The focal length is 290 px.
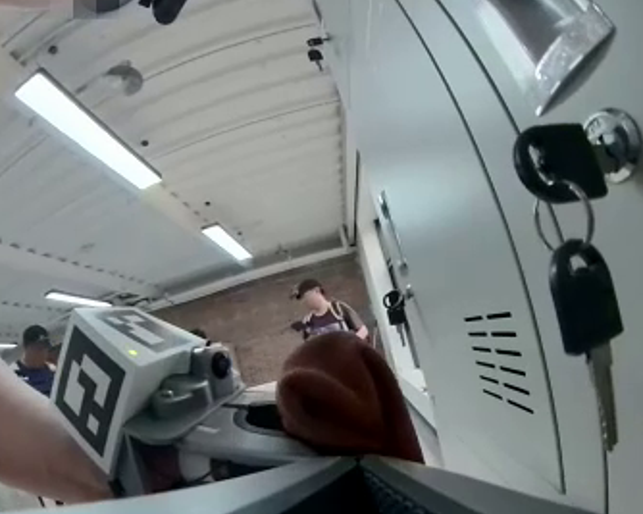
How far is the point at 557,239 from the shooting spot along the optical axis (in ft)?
0.294

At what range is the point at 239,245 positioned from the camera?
393.2 cm

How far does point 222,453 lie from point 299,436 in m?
0.037

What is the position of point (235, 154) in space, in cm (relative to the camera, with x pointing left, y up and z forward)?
(78.2, 93.8, 265.5)

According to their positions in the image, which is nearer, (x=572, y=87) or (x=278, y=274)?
(x=572, y=87)

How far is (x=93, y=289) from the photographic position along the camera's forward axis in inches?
156.65

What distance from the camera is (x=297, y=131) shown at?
256.1 cm

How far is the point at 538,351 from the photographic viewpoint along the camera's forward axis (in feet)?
0.357

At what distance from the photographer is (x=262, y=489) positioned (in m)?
0.067

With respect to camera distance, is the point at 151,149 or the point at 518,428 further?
the point at 151,149

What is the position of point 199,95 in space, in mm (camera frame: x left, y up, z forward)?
(869, 1157, 1960)

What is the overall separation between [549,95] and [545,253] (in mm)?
59

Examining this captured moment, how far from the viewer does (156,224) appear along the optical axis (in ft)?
10.412

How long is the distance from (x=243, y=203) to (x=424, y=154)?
337.6cm

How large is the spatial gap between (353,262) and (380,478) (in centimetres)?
456.5

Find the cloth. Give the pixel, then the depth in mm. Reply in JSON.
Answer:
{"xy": [341, 389], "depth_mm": 117}

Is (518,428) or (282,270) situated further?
(282,270)

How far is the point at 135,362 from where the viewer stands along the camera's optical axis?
0.389ft
